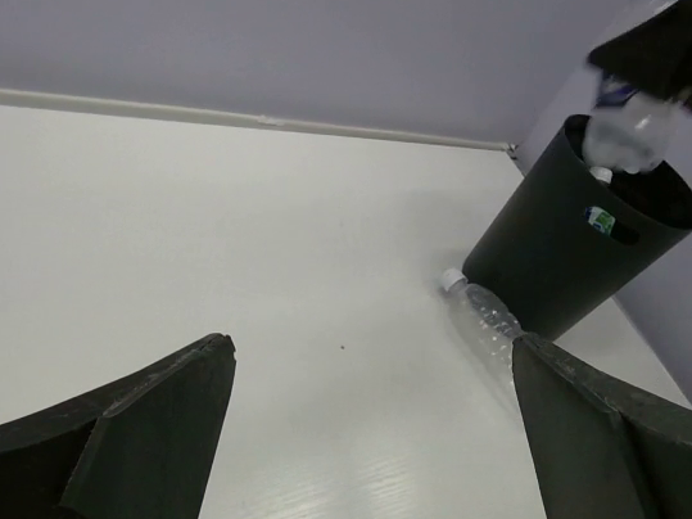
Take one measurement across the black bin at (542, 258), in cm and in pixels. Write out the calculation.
Physical size ≈ 17.0 cm
Edges: (517, 189), (636, 275)
Apparent size = √((636 - 517)² + (275 - 189)²) = 147 px
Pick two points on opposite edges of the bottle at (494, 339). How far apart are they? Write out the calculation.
Physical size ≈ 6.8 cm
Edges: (472, 352), (519, 325)
Apparent size = √((519 - 472)² + (352 - 325)²) = 54 px
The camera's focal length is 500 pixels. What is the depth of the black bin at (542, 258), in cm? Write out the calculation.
Distance from the camera = focal length × physical size / apparent size = 500 × 17.0 / 147 = 57.8 cm
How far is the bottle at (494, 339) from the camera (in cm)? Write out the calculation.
Distance from the camera = focal length × physical size / apparent size = 500 × 6.8 / 54 = 63.0 cm
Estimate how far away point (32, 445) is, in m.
0.067
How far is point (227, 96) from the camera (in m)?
0.717
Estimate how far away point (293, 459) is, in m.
0.461
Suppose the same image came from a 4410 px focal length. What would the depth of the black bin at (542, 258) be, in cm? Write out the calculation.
Distance from the camera = focal length × physical size / apparent size = 4410 × 17.0 / 147 = 510.0 cm
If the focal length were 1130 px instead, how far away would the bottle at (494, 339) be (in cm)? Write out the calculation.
Distance from the camera = focal length × physical size / apparent size = 1130 × 6.8 / 54 = 142.3 cm
